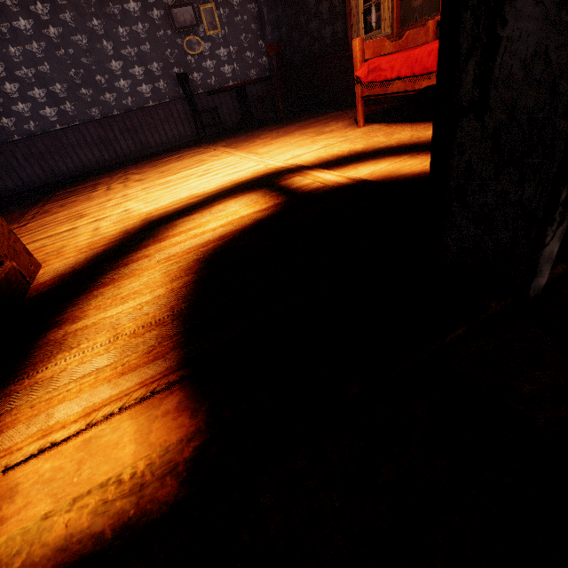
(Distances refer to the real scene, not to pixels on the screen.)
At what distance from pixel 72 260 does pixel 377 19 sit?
24379 mm

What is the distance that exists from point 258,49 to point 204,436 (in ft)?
29.2

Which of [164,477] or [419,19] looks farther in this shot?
[419,19]

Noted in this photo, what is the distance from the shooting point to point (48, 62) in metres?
5.61

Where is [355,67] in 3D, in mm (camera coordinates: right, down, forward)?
(760, -2307, 3020)

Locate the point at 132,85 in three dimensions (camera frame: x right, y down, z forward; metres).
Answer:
(-3.36, -4.40, 6.30)

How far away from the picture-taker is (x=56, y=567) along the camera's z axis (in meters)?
0.47

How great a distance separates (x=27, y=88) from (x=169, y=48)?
9.65 ft

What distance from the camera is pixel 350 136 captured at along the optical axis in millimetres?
3029

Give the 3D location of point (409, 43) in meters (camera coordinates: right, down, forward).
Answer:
(1.39, -2.66, 3.14)

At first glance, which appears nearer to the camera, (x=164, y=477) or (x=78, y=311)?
(x=164, y=477)

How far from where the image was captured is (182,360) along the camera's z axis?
2.71ft

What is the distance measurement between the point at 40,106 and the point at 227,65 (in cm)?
413

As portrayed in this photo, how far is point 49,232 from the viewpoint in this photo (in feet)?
7.57

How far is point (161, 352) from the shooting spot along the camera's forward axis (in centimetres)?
87

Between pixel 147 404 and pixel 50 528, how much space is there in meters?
0.28

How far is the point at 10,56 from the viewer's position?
17.6 feet

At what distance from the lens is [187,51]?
6.43 metres

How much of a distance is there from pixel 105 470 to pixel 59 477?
0.11 m

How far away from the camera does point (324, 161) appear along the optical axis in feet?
7.95

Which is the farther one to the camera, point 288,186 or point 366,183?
point 288,186

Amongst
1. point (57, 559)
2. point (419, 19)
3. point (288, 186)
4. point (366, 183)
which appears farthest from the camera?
point (419, 19)

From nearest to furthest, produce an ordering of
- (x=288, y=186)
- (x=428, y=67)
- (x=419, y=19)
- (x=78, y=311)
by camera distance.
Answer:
(x=78, y=311), (x=288, y=186), (x=428, y=67), (x=419, y=19)
